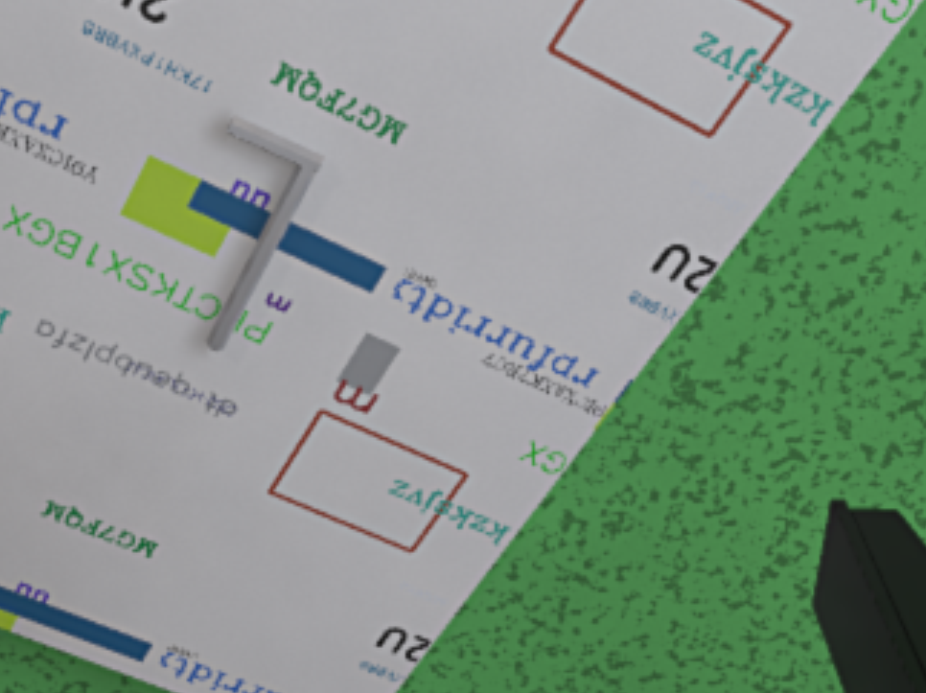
aim check on the point at column 4, row 309, tolerance 3 centimeters
Answer in JSON. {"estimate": false}
Would you need to slide right to line up with the hex key seen at column 274, row 225? Answer in JSON. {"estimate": false}
The hex key seen at column 274, row 225: how far in front of the fingers, along the direction the hand points? I need it in centimetres. A rough figure will do. Answer in JSON. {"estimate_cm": 8}
How far forward until the jaws are level with the point at column 4, row 309? I need it in centimetres. A rough figure will do. Answer in JSON. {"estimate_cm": 8}
